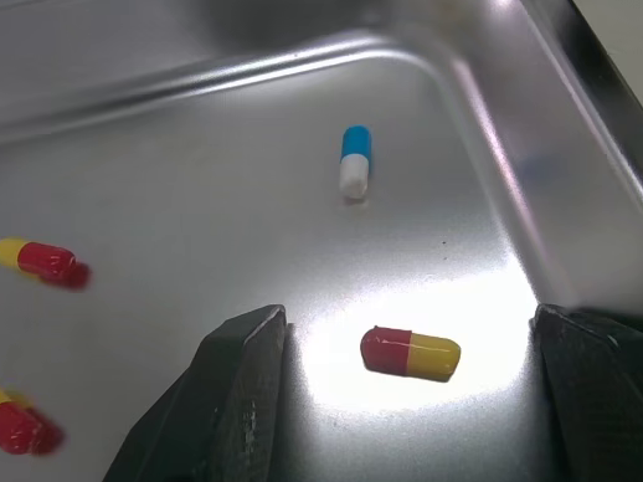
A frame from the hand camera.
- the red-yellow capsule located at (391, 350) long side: 2.0cm
